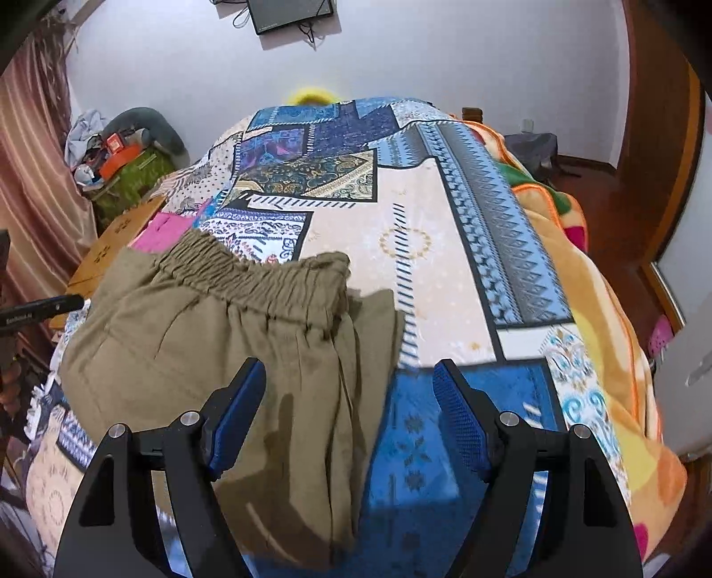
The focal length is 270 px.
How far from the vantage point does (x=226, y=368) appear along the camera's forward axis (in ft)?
0.472

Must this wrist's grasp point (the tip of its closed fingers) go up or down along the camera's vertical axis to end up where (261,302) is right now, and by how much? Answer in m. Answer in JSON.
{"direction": "up", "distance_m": 0.032}

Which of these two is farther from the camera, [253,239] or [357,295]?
[253,239]

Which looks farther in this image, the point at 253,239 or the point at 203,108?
the point at 203,108

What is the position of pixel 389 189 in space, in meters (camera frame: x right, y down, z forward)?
(0.055, -0.141, 0.344)

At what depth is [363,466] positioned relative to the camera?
12.8cm

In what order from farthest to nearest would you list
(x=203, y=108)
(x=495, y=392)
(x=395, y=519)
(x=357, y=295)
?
(x=203, y=108) → (x=357, y=295) → (x=495, y=392) → (x=395, y=519)

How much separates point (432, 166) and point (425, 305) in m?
0.229

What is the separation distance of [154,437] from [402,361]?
0.160 metres

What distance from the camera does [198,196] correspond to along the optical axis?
560 millimetres

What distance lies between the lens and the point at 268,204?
0.322 metres

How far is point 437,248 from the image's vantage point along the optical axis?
10.49 inches

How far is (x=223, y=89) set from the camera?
3.614 feet

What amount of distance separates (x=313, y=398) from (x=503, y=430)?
10.0 cm

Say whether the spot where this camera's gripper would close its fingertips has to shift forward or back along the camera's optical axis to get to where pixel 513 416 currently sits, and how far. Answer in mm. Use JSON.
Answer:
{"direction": "back", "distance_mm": 61}

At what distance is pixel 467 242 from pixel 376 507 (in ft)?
0.815

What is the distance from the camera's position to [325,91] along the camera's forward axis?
1.169m

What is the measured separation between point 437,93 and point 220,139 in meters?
1.168

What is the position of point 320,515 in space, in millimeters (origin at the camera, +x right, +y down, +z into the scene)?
(-13, 107, 101)

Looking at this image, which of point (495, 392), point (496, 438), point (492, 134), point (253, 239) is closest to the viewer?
point (496, 438)

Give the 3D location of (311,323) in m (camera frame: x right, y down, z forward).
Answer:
(-0.021, 0.017, 0.163)

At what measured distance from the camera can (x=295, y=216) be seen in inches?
12.13

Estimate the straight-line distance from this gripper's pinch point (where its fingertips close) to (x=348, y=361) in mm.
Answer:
28

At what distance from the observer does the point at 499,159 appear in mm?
315

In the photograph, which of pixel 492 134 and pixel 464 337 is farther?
pixel 492 134

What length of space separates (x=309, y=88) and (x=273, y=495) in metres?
1.599

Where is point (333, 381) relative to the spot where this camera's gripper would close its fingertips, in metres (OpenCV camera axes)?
(-0.009, 0.010, 0.016)
